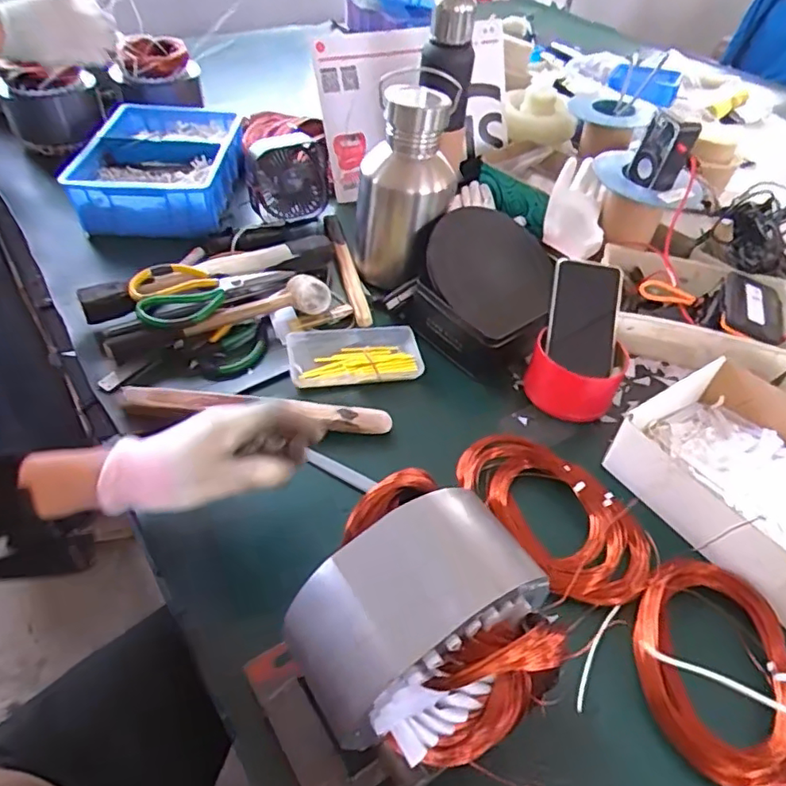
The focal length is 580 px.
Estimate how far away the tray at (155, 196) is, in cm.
91.0
